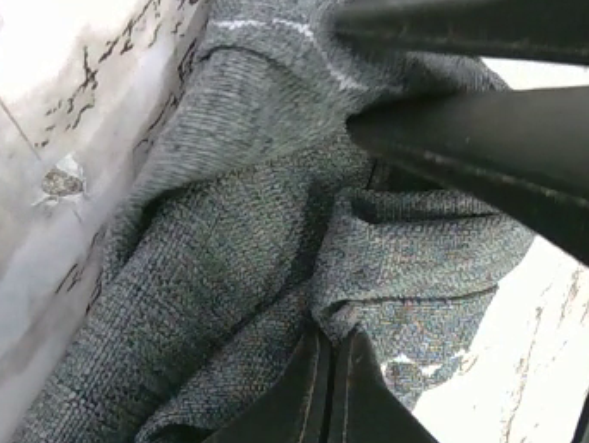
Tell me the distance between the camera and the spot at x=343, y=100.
0.127 m from the camera.
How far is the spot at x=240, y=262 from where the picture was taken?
The depth is 0.133 m.
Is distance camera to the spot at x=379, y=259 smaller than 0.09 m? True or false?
false
